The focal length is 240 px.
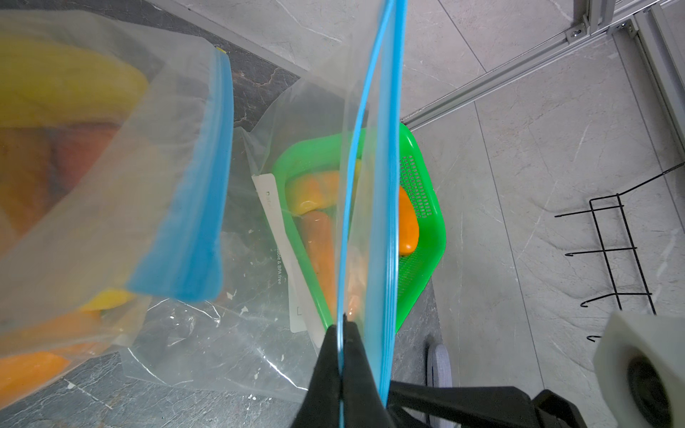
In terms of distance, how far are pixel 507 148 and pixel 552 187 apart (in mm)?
127

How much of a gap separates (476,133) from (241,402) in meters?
0.71

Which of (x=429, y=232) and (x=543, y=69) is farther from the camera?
(x=543, y=69)

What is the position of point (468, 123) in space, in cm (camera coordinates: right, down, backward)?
(34.4, -20.6, -65.4)

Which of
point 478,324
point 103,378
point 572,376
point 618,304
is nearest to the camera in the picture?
point 103,378

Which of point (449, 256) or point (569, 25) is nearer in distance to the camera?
point (569, 25)

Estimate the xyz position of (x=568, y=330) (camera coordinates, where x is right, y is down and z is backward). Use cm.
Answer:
(47.9, 25.1, -50.6)

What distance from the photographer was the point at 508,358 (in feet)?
1.90

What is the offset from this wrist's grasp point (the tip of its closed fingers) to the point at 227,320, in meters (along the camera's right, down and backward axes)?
(-0.130, 0.073, -0.176)

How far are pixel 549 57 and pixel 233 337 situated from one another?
768 mm

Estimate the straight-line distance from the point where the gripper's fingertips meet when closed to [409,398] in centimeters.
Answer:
6.6

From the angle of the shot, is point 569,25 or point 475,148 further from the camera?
point 475,148

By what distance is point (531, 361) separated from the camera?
54.9 cm

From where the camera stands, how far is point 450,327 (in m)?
0.68

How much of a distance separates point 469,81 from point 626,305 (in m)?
0.54

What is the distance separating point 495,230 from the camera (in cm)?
60.5

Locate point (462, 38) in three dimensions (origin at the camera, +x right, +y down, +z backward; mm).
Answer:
(235, -305, -469)

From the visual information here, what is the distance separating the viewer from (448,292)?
0.68m

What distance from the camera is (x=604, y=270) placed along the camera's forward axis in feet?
1.55

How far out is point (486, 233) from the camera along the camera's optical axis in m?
0.62

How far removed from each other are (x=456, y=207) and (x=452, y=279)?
19.2 cm

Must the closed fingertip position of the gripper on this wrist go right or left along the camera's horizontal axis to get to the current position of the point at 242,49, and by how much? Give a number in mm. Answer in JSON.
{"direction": "left", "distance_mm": 152}

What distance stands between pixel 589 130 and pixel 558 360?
1.510 feet

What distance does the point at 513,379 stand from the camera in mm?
573

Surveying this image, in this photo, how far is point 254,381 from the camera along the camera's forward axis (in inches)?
11.03

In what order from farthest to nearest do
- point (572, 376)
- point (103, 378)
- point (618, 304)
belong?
point (572, 376) > point (618, 304) > point (103, 378)

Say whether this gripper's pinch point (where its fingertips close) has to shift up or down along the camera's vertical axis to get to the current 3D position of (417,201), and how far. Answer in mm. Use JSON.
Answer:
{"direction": "up", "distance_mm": 57}
